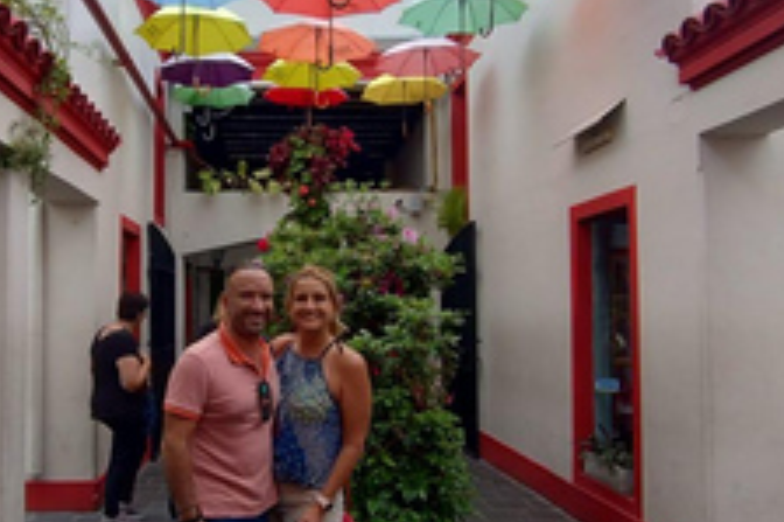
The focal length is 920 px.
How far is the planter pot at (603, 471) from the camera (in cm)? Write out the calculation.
Endpoints: (580, 470), (634, 470)
Physical size ≈ 37.9 cm
Apparent size = 634 - 580 = 54 px
Depth = focal length * physical size / apparent size = 920 * 37.9 / 54 = 645.7 cm
